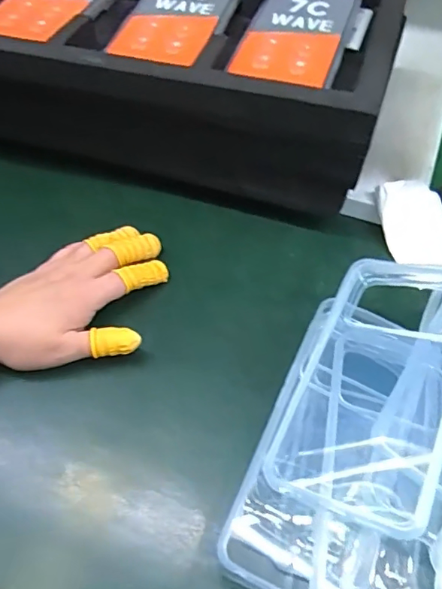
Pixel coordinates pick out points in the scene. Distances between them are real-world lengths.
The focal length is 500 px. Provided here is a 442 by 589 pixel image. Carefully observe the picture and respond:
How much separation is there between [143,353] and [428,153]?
311 mm

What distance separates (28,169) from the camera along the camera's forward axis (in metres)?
0.469

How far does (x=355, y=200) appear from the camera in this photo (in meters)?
0.422

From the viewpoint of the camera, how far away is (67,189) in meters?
0.464

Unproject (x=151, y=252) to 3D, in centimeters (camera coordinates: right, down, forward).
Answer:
(-5.6, -3.3, 39.8)

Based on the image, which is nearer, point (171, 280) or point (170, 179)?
point (171, 280)

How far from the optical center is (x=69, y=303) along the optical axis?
33.9 centimetres

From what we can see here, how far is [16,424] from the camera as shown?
1.067 feet

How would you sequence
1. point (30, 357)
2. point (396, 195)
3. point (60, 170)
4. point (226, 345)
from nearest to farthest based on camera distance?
point (30, 357) < point (226, 345) < point (396, 195) < point (60, 170)

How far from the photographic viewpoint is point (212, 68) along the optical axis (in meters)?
0.359

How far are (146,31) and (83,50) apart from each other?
6.8 centimetres

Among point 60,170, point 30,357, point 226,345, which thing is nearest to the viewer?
point 30,357

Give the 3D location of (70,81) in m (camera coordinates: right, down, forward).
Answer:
(-0.112, -0.156, 0.375)

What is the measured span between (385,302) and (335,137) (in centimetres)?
12.6

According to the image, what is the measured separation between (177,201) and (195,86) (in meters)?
0.116

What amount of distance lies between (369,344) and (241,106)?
0.601 ft

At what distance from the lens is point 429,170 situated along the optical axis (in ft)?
1.477

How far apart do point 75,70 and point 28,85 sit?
0.043 m

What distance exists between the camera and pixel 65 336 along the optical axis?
0.330m

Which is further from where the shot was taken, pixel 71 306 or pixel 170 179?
pixel 170 179

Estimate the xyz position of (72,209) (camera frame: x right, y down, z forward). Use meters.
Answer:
(-0.138, -0.078, 0.463)

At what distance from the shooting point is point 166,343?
1.187 ft

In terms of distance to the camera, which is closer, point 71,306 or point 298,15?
point 71,306
